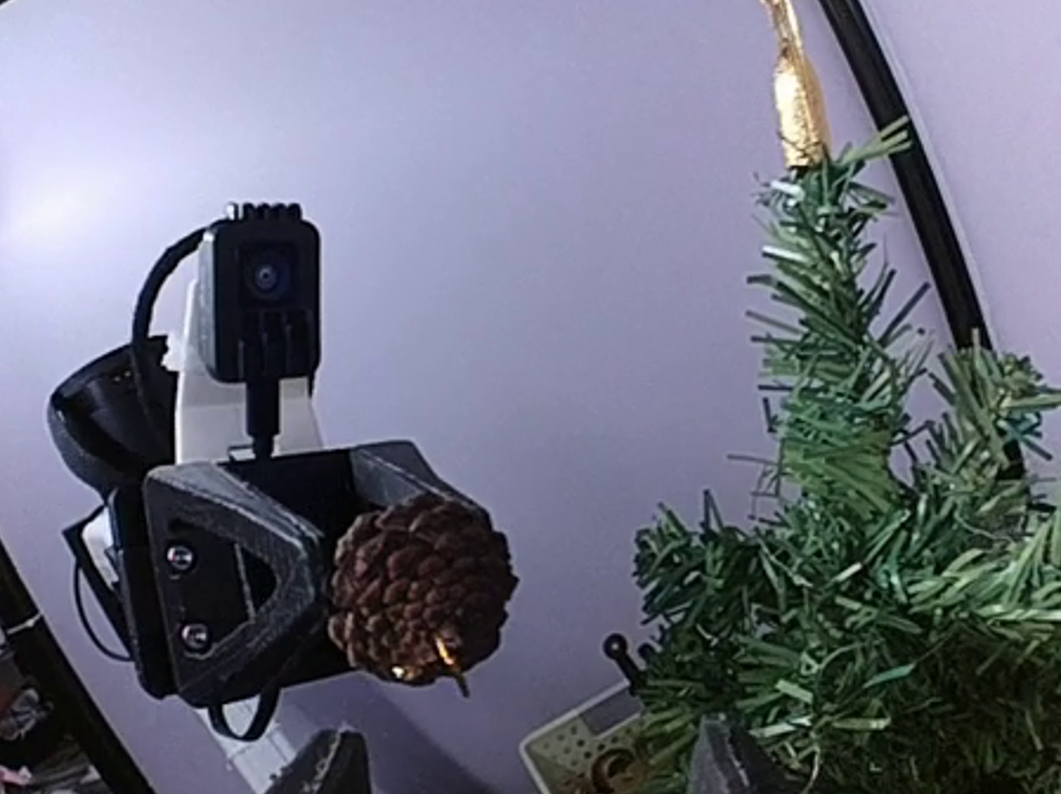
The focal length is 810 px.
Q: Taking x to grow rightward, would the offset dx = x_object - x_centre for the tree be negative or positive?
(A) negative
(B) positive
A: B
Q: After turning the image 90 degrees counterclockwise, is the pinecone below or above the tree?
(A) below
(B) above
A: A
